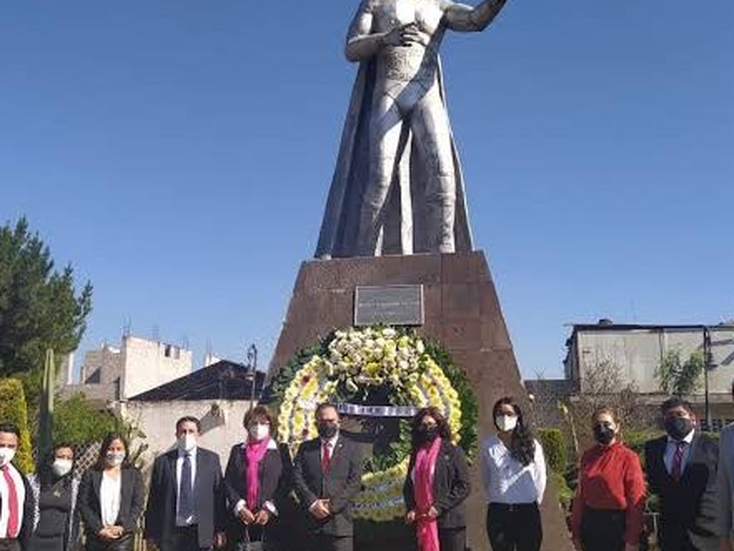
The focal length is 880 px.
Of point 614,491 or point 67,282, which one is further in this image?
point 67,282

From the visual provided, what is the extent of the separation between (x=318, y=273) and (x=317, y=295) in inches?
10.0

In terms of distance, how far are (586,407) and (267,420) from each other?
80.3 ft

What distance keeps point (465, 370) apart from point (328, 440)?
2146 mm

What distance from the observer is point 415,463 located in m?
5.97

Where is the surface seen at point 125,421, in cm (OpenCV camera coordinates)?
(-744, 452, 2689)

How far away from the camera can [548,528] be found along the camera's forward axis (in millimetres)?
7224

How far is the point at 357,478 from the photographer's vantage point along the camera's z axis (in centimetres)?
606

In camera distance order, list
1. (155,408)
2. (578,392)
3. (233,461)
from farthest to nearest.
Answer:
(578,392) > (155,408) > (233,461)

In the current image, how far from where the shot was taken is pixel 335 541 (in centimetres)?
586

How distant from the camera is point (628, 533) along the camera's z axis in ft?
17.8

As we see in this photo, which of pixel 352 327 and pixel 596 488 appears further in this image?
pixel 352 327

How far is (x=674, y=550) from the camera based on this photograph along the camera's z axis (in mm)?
5220

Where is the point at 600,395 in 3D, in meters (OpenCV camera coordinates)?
(8.19, 4.22, 31.63)

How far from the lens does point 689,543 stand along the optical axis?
5.14 metres

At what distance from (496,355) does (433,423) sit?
2177 millimetres

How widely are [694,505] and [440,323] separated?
3476 millimetres

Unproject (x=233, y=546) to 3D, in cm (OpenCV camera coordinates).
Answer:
(-99, 202, 653)

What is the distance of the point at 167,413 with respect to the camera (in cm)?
2913

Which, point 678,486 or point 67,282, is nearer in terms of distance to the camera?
point 678,486

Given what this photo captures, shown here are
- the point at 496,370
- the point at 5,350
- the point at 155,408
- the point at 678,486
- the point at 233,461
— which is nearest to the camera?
the point at 678,486

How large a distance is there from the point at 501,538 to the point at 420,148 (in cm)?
494

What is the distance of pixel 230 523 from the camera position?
6.23m
